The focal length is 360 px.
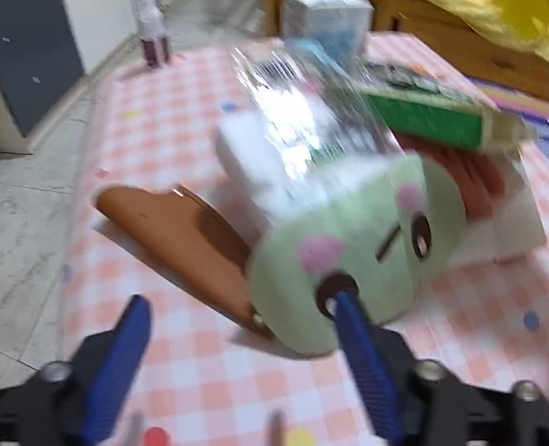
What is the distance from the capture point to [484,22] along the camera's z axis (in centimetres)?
104.5

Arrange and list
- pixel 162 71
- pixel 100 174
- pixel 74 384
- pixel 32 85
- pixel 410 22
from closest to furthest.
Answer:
pixel 74 384 → pixel 100 174 → pixel 162 71 → pixel 32 85 → pixel 410 22

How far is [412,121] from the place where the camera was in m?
0.22

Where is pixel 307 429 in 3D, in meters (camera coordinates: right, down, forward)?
(0.018, 0.103, 0.160)

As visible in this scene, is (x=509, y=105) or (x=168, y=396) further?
(x=509, y=105)

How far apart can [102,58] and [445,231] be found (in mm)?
1417

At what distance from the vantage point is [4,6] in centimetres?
64.8

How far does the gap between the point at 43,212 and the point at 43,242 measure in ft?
0.35

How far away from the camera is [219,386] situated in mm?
173

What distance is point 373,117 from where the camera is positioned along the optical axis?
215 millimetres

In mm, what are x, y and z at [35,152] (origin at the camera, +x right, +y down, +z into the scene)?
(-754, -221, 951)

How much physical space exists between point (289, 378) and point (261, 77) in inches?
6.78

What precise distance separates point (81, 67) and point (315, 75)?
1212 mm

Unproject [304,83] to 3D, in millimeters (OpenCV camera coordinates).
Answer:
(20, -87, 215)

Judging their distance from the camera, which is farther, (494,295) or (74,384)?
(494,295)

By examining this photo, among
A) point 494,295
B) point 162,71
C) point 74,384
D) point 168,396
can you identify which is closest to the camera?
point 74,384

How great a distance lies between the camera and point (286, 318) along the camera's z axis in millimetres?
173

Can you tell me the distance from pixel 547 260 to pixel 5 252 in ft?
3.31

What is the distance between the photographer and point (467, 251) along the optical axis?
0.23 meters

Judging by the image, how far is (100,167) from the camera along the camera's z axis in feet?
0.93

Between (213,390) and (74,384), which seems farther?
(213,390)

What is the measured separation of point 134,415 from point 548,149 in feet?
4.59

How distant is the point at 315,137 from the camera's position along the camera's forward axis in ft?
0.66
